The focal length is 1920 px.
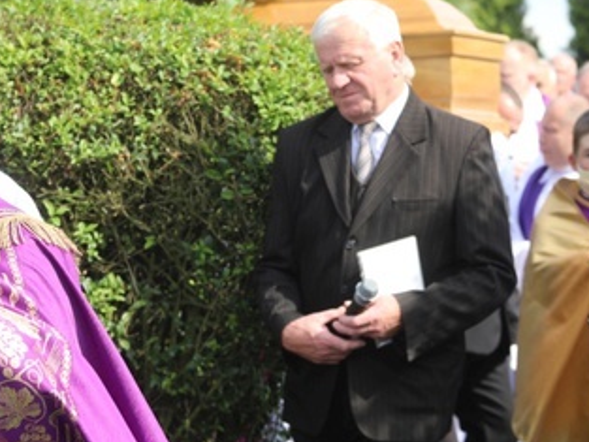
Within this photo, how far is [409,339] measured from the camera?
19.3 ft

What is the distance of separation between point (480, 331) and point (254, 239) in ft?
5.36

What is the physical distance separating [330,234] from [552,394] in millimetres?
1405

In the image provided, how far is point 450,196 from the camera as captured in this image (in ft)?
20.0

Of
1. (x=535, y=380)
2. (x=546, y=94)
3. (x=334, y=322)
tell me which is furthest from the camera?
(x=546, y=94)

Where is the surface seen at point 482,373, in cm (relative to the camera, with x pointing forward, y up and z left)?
(784, -62, -76)

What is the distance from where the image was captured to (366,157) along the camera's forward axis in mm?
6152

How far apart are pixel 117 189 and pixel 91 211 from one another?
0.11 meters

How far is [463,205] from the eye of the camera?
6086mm

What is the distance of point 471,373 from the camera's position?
25.7 ft

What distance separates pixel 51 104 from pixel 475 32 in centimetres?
282

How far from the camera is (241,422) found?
6386mm

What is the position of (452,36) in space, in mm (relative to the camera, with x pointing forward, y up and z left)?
(8055, 771, -660)

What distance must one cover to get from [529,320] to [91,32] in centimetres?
213

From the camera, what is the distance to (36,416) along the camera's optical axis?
3951 millimetres

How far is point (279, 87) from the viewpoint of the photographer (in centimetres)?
638

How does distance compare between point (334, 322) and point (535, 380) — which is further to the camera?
point (535, 380)

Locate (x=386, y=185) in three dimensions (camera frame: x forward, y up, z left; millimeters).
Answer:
(6066, 113, -290)

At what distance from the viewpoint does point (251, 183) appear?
6273 millimetres

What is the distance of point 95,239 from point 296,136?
75 cm

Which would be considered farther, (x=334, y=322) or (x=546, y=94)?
(x=546, y=94)

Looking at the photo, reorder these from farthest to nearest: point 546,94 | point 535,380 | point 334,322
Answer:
1. point 546,94
2. point 535,380
3. point 334,322
